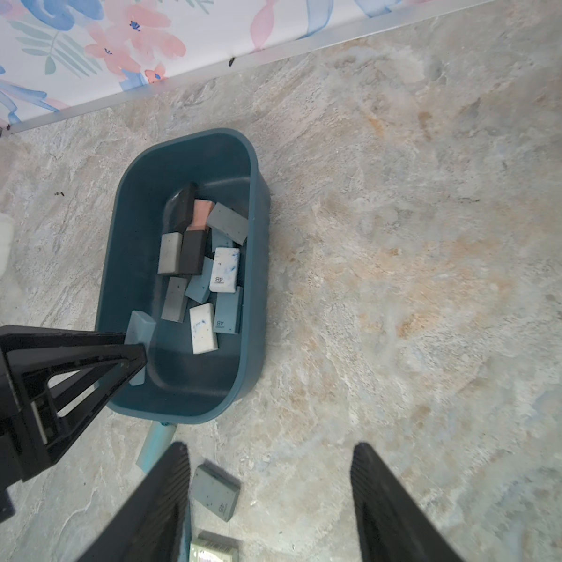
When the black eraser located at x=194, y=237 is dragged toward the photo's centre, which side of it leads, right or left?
Right.

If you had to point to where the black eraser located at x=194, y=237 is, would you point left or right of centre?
Left.

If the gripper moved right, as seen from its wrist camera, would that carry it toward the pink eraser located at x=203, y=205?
No.

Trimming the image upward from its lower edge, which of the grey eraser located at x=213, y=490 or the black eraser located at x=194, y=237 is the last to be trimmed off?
The black eraser.

